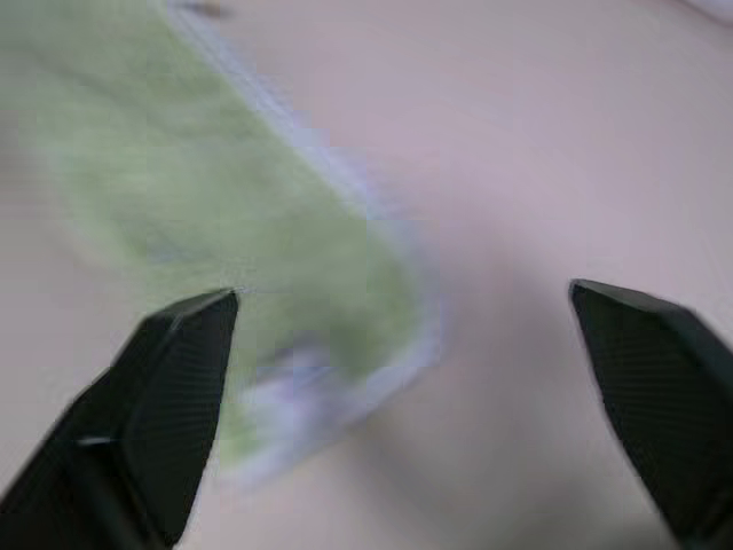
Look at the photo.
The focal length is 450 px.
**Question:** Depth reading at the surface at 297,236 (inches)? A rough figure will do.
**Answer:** 7 inches

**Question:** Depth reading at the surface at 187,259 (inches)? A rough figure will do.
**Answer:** 7 inches

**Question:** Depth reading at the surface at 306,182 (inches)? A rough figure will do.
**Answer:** 8 inches

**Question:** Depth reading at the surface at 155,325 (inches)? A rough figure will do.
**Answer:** 3 inches

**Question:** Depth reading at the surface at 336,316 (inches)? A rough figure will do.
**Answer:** 7 inches

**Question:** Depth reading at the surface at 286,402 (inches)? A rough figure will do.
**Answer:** 6 inches

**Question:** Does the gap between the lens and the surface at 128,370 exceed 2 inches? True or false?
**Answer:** true

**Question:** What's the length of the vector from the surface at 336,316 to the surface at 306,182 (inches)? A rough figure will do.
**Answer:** 3 inches

